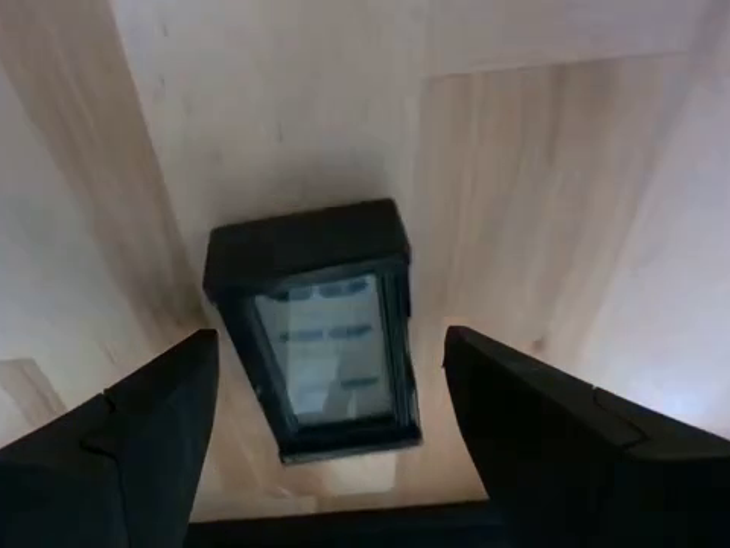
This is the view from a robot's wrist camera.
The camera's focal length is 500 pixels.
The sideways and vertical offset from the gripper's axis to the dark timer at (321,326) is 0.5 centimeters left and 1.1 centimeters up.
